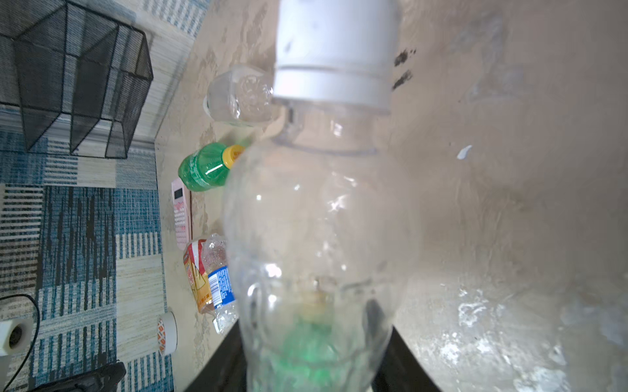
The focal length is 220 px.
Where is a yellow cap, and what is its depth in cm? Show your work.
Pixel: (232, 151)
Edges: (224, 163), (238, 144)
Size in the image = sqrt((238 - 224)**2 + (163 - 144)**2) = 24 px
Actual size ~ 3.0 cm
Depth = focal length * actual size / size in the image = 220 * 3.0 / 24 = 27.5 cm
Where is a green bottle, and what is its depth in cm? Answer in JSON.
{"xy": [206, 166], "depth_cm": 31.0}
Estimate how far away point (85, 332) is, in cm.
54.5
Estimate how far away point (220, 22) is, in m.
0.41
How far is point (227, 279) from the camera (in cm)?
27.4
